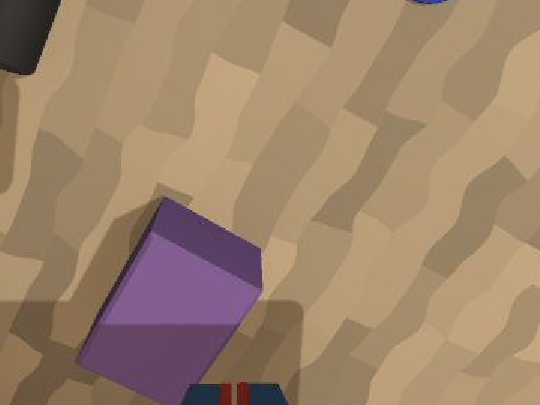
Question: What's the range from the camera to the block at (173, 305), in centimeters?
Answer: 14.1 centimeters.

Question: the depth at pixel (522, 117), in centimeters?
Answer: 15.9 centimeters.

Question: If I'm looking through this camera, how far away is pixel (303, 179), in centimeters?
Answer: 16.2 centimeters.

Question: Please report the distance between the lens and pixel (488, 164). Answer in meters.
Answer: 0.162 meters.

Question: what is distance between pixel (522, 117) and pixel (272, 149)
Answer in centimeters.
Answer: 6.5 centimeters.

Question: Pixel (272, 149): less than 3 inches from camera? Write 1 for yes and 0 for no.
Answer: 0

